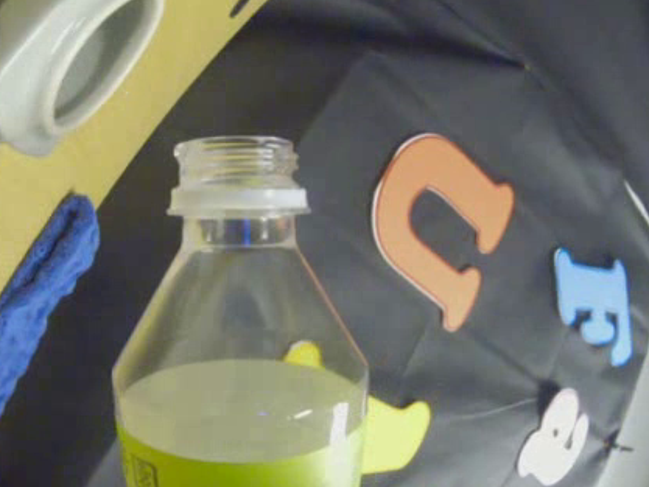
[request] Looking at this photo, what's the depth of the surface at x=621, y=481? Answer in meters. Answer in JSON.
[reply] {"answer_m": 1.453}
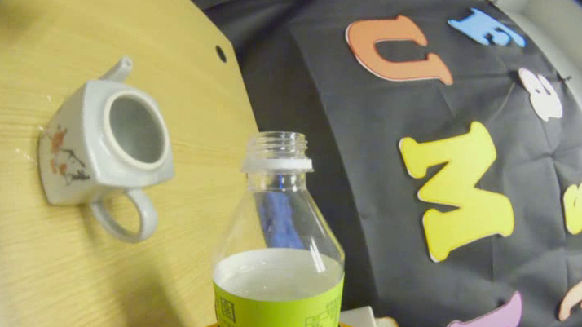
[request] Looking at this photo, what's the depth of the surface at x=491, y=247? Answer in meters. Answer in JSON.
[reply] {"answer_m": 0.546}
